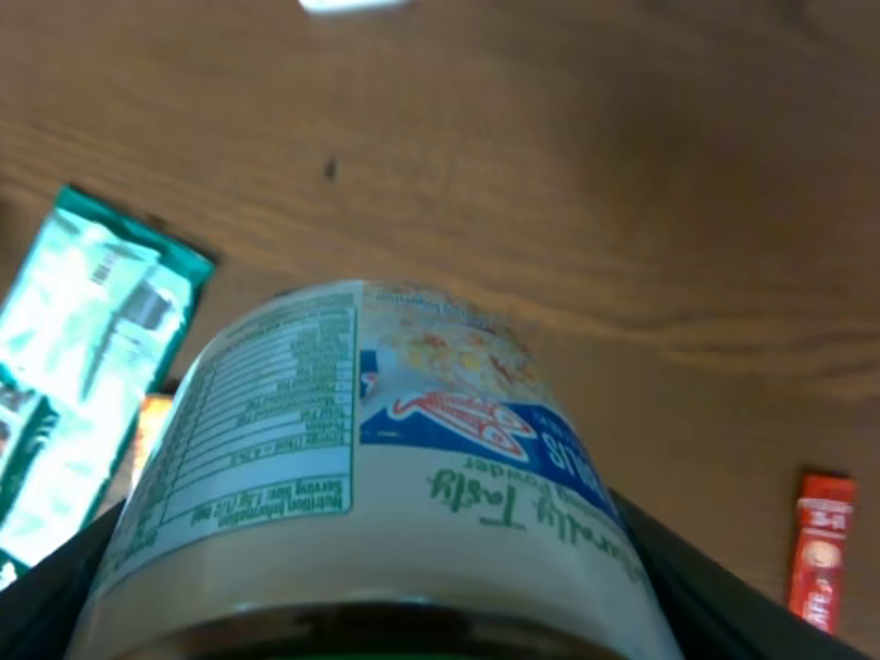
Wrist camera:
Question: Working leftmost-first in the camera view, which should be grasped before the other, the green packet at x=79, y=347 or the red packet at x=825, y=494?
Answer: The green packet.

Question: Which direction, left or right from the camera's perspective, does the green packet at x=79, y=347 travel if someone pushes it directly toward the red packet at x=825, y=494?
Answer: Right.

